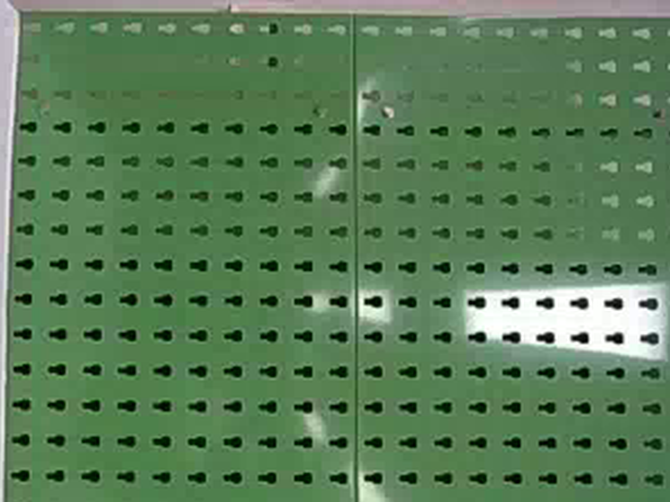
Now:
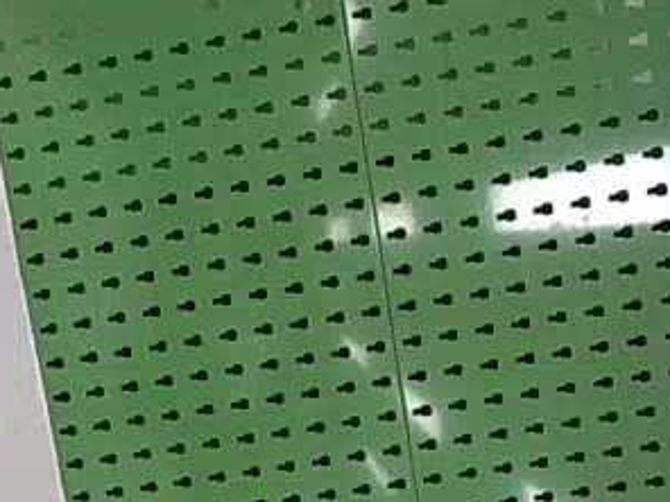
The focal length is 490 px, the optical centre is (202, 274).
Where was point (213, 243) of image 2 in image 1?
[199, 314]
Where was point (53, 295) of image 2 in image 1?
[33, 336]
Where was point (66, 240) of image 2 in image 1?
[57, 286]
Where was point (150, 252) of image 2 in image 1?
[137, 311]
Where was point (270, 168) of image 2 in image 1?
[265, 252]
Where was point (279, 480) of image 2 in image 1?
out of view
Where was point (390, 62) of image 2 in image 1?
[390, 176]
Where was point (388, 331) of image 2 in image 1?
[352, 428]
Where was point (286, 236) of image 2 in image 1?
[269, 317]
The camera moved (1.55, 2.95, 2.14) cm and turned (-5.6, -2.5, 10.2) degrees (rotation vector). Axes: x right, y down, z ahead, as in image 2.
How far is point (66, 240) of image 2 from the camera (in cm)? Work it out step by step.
Same point in image 1: (57, 286)
Lens distortion: small
Without the rotation = (57, 286) rotated by (5.6, 2.5, -10.2) degrees = (80, 262)
Shift in y = 262 - 240 = 22 px
Pixels from centre = 262 - 274 = -12 px
Depth = (focal length * move down - pixels from centre * move ahead) / shift = (490 * 2.95 - (-12) * 2.14) / 22 = (1445.5 - (-25.68)) / 22 = 1471.18 / 22 = 66.9 cm
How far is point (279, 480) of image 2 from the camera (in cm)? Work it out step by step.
Same point in image 1: out of view, so can't triangulate
Depth by eye: about 69.5 cm
